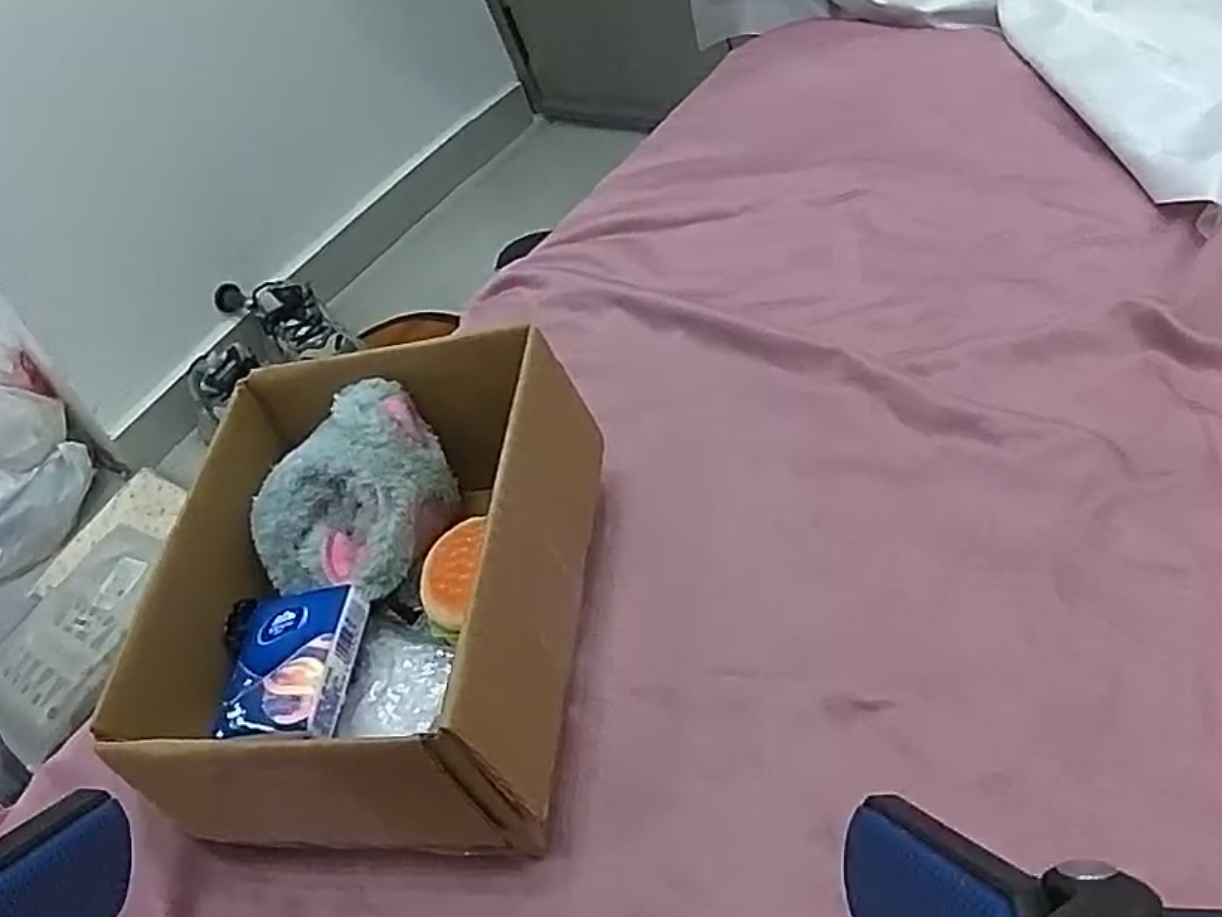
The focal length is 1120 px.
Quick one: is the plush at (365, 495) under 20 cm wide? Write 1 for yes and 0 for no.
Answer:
1
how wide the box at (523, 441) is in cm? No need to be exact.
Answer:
17
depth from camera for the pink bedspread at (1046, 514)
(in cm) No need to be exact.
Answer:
39
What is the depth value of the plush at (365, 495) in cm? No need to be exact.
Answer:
46
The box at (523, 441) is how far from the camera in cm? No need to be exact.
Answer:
42
